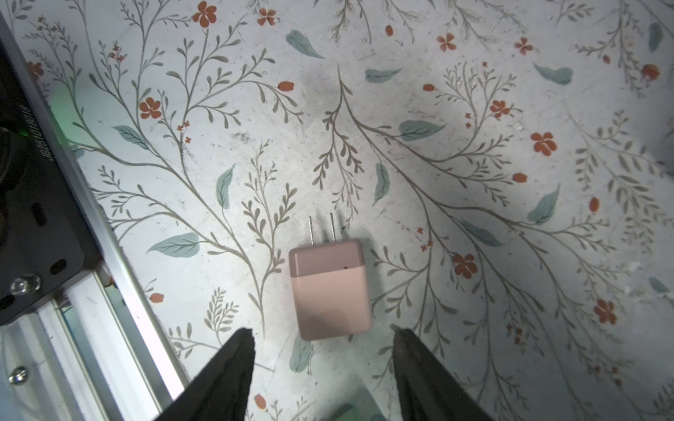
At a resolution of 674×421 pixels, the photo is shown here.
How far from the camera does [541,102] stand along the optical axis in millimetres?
164

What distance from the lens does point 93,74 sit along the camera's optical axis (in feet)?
0.562

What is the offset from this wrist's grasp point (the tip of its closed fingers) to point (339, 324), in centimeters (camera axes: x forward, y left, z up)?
(2.6, -0.5, -0.5)

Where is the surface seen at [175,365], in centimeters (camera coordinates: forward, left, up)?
(14.4, 9.4, -9.0)

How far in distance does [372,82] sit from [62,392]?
27.0cm

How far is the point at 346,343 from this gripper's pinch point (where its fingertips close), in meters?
0.058

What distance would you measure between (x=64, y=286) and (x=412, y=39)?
27.9 centimetres

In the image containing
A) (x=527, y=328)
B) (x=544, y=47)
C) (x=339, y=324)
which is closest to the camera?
(x=339, y=324)

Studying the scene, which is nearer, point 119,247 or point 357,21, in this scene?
point 119,247

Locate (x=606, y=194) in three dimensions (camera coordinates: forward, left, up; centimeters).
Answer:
(15.5, -18.3, 0.8)

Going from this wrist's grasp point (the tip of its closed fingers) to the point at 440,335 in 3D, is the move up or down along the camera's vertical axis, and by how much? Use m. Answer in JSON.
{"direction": "down", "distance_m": 0.023}

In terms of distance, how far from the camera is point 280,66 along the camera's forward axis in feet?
0.559

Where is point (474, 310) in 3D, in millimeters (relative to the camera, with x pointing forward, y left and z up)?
(147, -91, -60)

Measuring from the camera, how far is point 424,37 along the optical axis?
17.2cm

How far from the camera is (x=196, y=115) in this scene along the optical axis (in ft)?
0.545

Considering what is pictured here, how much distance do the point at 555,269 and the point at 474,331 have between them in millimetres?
64

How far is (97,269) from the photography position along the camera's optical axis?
0.153 metres

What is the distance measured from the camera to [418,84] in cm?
16.7

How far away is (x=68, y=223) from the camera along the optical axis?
0.150 meters

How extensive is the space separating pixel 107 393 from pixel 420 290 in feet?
0.658

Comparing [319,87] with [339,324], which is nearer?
[339,324]

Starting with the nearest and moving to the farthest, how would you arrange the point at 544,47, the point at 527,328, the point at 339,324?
the point at 339,324
the point at 527,328
the point at 544,47

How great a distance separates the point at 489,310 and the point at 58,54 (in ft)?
1.125

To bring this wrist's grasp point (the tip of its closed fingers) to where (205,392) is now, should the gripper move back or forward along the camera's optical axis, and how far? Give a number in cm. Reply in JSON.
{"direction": "back", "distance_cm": 3.4}

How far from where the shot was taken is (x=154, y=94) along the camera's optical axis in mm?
169

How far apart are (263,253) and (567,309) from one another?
0.193m

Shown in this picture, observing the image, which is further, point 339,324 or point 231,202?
point 231,202
